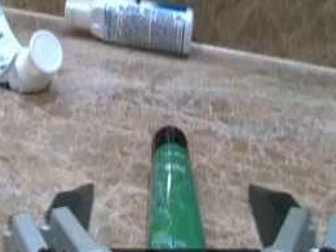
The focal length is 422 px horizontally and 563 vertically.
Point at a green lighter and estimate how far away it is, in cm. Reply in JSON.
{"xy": [174, 193], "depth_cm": 22.6}
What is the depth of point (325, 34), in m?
0.467
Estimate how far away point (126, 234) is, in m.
0.227
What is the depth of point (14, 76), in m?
0.342
